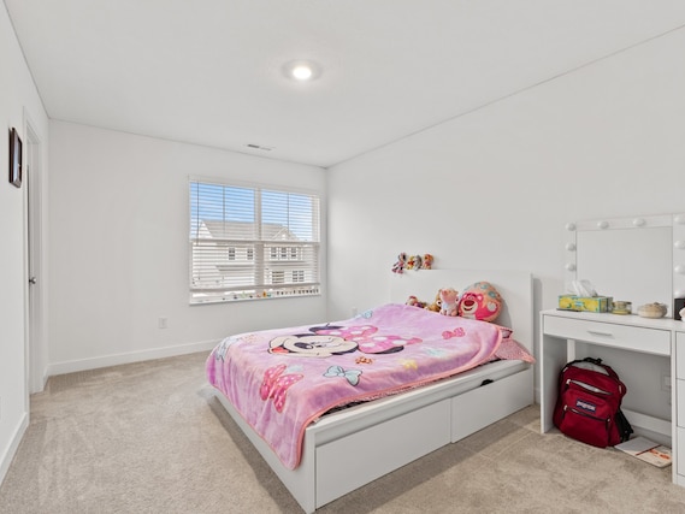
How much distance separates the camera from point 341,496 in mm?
1718

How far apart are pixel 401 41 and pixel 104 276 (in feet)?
11.8

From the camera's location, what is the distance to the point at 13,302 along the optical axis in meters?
2.06

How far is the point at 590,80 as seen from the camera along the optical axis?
2.61 m

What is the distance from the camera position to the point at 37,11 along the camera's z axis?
1927 mm

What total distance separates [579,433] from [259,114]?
3.53 m

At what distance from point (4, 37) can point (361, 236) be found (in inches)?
146

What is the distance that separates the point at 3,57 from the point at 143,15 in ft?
2.61

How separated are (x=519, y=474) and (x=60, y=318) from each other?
410 cm

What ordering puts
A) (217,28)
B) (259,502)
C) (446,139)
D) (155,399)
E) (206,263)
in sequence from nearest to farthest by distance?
(259,502) → (217,28) → (155,399) → (446,139) → (206,263)

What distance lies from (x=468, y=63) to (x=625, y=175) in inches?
51.2

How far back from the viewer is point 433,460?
205cm

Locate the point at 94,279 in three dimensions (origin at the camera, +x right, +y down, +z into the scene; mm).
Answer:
(-2617, 240, 3617)

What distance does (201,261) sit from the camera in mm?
4289

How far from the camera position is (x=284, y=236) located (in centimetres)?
502

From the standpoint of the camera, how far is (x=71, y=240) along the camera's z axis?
3498 millimetres

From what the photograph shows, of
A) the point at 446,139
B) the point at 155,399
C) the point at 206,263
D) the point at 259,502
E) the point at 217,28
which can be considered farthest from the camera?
the point at 206,263

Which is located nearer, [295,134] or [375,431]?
[375,431]

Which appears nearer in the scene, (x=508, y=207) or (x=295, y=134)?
(x=508, y=207)

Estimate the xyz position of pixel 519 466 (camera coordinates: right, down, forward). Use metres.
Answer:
(0.98, 1.16, 2.02)

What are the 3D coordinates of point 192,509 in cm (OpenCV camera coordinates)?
(-70, 117, 161)

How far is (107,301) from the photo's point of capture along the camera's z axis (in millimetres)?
3682

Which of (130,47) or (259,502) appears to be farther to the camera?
(130,47)
